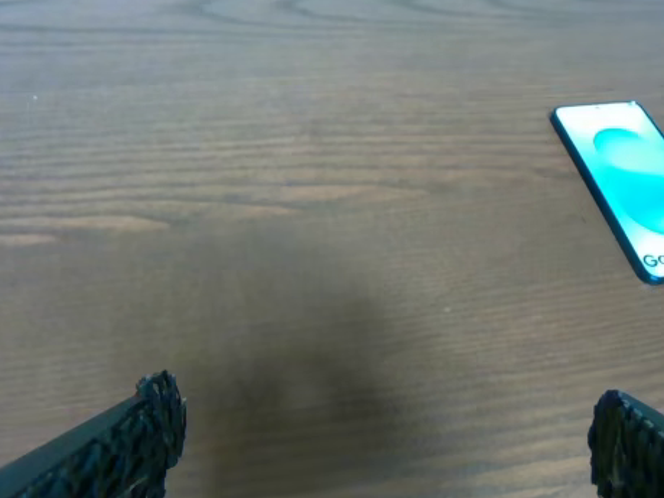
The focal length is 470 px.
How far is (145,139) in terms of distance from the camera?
1.101ft

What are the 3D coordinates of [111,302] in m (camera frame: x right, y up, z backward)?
(-0.115, -0.028, -0.261)

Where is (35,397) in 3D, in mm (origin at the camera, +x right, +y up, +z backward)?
(-136, -69, -232)

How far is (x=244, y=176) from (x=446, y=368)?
176 mm

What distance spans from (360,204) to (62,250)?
0.564 feet

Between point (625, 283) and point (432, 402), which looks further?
point (625, 283)

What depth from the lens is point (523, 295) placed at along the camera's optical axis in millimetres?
255

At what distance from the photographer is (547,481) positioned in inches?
7.86

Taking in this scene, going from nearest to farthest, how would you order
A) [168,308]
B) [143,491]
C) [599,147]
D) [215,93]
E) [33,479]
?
[33,479] < [143,491] < [168,308] < [599,147] < [215,93]

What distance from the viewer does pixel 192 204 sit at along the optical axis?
30.0cm

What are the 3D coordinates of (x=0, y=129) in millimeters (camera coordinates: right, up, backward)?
(-221, 81, -343)

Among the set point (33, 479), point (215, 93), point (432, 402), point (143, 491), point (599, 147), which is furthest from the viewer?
point (215, 93)

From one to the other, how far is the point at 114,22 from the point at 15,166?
17.4 cm

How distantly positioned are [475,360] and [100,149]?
10.82 inches

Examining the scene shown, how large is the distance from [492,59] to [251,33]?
20.8cm

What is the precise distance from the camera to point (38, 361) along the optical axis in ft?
0.797

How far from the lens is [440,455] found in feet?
0.685

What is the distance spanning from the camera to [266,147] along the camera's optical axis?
12.93 inches

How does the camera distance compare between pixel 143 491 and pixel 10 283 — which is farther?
pixel 10 283

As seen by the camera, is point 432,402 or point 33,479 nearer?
point 33,479

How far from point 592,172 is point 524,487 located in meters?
0.209

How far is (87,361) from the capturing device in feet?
0.794

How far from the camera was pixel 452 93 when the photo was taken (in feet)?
1.193
